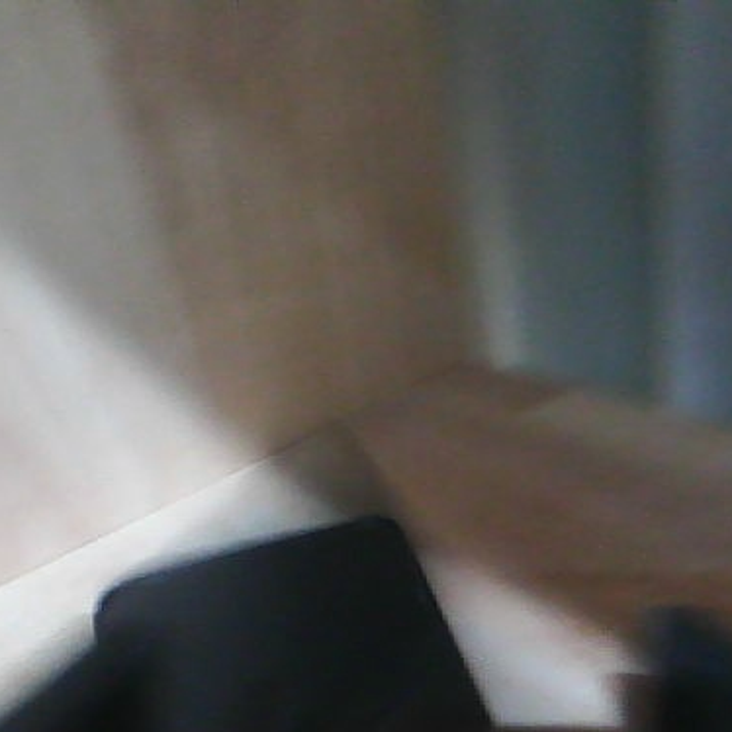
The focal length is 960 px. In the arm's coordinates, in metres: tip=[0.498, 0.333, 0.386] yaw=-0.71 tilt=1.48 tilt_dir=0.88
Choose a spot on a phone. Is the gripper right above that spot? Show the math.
Phone: pixel (276, 648)
Going straight down, the gripper lands: below the image
Gap right in the image ≈ -0.037 m
Gap up in the image ≈ 0.078 m
Image right, in the arm's axes = (cos(yaw), sin(yaw)) = (cos(-0.71), sin(-0.71)) = (0.758, -0.652)
Image up, in the arm's axes = (-sin(yaw), cos(yaw)) = (0.652, 0.758)
Move = gap right × image right + gap up × image up = -0.037 × (0.758, -0.652) + 0.078 × (0.652, 0.758) = (0.023, 0.083) m
Goal = tip + move = (0.498, 0.333) + (0.023, 0.083) = (0.521, 0.416) m
Distance to move = √(0.023² + 0.083²) = 0.086 m
Lined up (within 0.02 m)? 0.086 ≥ 0.02, so no
